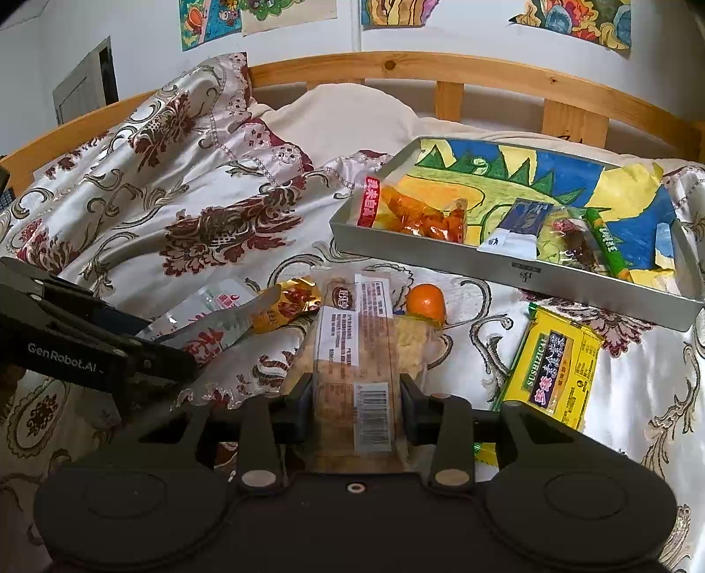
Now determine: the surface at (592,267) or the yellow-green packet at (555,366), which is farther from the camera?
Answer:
the surface at (592,267)
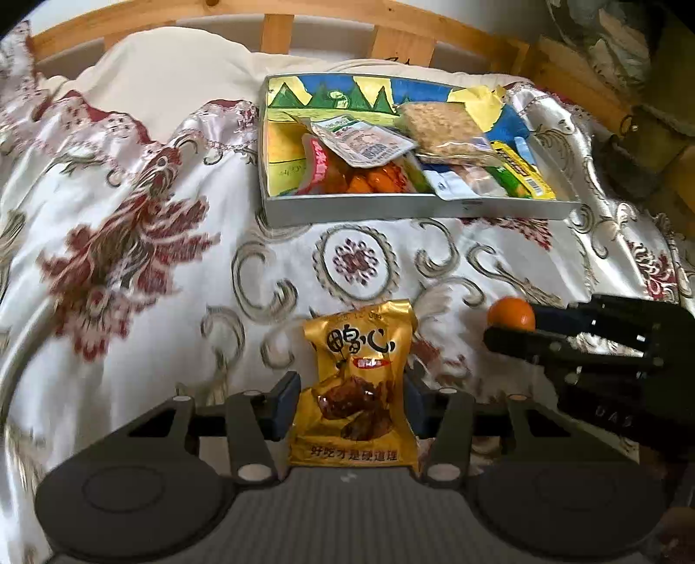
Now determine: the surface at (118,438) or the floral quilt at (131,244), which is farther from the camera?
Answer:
the floral quilt at (131,244)
